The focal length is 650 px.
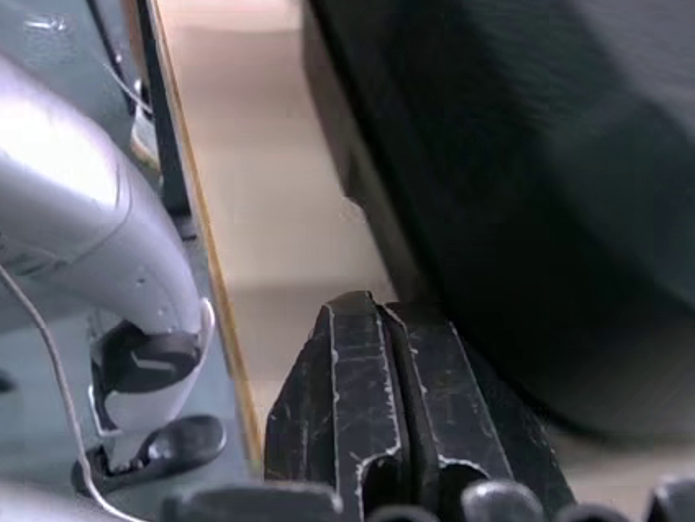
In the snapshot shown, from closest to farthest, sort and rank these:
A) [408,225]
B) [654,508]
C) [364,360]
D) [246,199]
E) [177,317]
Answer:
1. [654,508]
2. [364,360]
3. [408,225]
4. [246,199]
5. [177,317]

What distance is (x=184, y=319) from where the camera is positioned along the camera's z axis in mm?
513

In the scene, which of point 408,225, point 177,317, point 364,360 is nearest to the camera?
point 364,360

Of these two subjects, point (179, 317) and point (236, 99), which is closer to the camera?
point (236, 99)

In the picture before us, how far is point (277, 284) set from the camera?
0.398 feet

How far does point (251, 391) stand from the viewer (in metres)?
0.109

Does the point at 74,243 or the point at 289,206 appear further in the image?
the point at 74,243

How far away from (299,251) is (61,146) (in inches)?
10.96

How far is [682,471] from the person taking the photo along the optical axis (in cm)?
9.8

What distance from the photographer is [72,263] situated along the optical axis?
39.5cm

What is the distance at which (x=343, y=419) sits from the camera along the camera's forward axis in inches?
2.52

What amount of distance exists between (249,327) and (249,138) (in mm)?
46

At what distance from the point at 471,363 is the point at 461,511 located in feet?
0.068

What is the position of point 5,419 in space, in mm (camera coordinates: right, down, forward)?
(-466, 215, 853)

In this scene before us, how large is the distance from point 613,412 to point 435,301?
0.093 feet

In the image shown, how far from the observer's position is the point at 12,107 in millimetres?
330

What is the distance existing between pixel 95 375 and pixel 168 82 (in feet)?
1.561

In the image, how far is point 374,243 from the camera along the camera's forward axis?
0.422 ft

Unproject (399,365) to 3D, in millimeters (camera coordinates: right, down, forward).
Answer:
(6, 12, 74)

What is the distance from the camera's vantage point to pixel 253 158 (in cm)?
13.7

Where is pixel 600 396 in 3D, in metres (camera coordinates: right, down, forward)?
(0.033, 0.018, 0.085)

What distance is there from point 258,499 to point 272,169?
9.5 centimetres

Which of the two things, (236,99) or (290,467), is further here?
(236,99)
